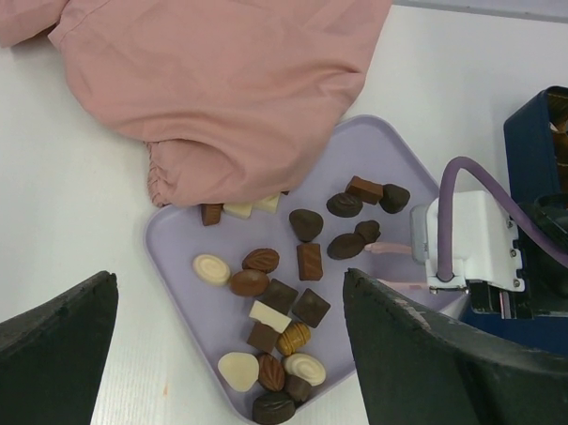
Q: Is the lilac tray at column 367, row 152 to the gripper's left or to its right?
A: Right, no doubt.
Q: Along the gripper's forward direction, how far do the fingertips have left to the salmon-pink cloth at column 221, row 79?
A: 30.1 centimetres in the pointing direction.
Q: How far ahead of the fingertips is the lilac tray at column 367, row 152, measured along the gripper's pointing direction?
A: 27.2 centimetres along the approach axis.
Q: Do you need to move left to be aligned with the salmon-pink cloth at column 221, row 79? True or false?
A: true
